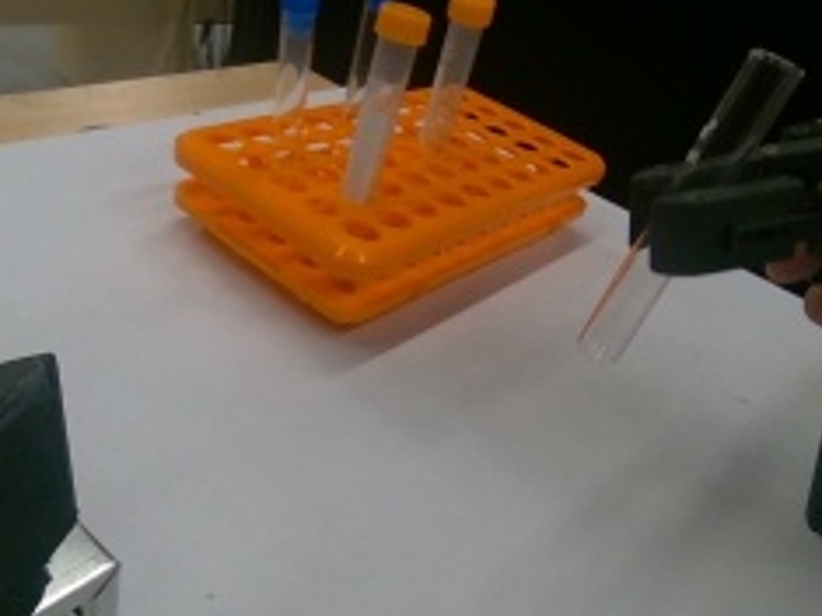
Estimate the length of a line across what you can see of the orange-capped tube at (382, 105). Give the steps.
Actual size ≈ 8.3 cm
Edges: (358, 202), (407, 6)
Apparent size = sqrt((407 - 358)^2 + (202 - 6)^2) = 202 px
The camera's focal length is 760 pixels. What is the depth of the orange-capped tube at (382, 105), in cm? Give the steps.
Distance from the camera = focal length * actual size / apparent size = 760 * 8.3 / 202 = 31.2 cm
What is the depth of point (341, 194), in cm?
34.5
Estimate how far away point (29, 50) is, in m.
2.09
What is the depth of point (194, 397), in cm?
29.3
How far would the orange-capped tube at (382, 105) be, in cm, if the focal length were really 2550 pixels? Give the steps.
Distance from the camera = focal length * actual size / apparent size = 2550 * 8.3 / 202 = 104.8 cm
